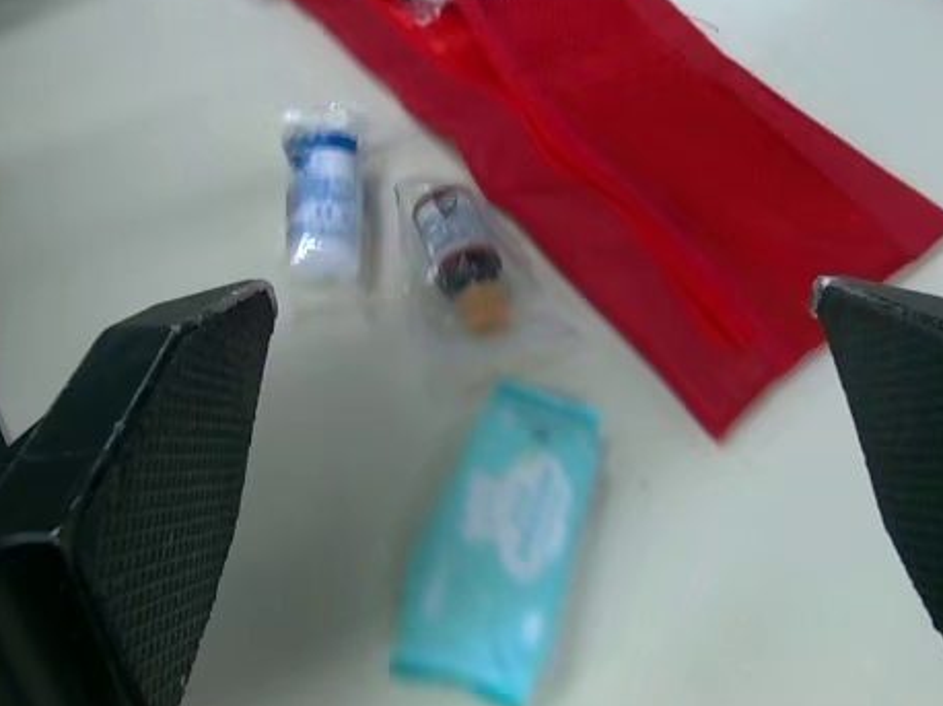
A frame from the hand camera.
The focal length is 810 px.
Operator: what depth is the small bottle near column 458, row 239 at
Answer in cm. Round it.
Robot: 32 cm
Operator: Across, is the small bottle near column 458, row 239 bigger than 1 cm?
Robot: yes
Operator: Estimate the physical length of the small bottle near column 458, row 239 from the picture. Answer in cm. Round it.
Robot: 7 cm
